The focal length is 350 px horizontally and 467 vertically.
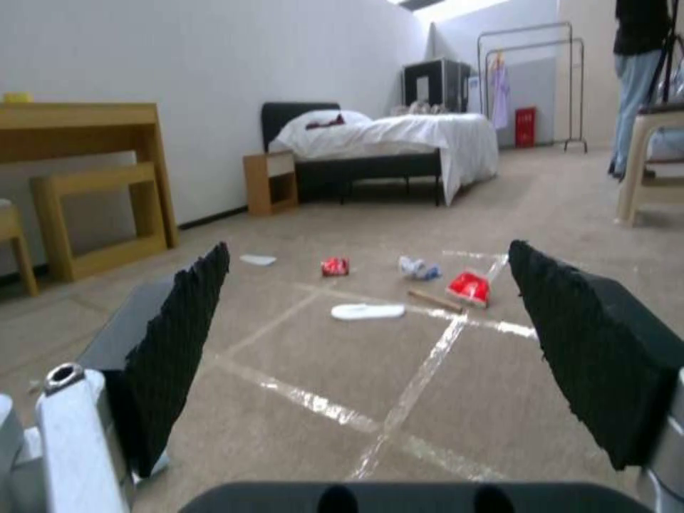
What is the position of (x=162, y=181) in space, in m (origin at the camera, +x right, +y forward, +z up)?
(-1.309, 2.505, 0.406)

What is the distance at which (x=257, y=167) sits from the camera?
327.4 centimetres

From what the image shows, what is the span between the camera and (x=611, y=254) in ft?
5.066

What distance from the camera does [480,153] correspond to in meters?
3.461

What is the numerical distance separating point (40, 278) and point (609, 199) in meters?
3.836

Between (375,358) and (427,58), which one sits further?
(427,58)

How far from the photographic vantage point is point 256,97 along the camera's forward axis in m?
3.737

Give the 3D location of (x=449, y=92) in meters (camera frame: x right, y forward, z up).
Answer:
(1.869, 6.046, 2.139)

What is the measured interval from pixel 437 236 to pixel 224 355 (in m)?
1.396

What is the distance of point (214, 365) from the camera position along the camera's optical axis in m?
1.102

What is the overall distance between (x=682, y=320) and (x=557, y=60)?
6.038 meters

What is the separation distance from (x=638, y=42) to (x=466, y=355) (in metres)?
3.021

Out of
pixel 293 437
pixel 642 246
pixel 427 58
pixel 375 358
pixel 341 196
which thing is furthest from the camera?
pixel 427 58

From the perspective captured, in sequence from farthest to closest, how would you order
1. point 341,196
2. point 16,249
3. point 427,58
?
1. point 427,58
2. point 341,196
3. point 16,249

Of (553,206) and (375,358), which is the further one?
(553,206)

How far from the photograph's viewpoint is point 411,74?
20.503 feet

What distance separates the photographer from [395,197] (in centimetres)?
337.8

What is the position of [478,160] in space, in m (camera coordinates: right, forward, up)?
(1.339, 3.401, 0.703)

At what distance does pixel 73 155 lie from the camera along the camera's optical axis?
7.915ft

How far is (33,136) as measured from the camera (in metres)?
2.108

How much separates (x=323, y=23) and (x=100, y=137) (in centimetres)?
307.9

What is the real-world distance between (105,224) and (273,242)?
1349 mm

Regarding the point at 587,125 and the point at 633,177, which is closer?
the point at 633,177
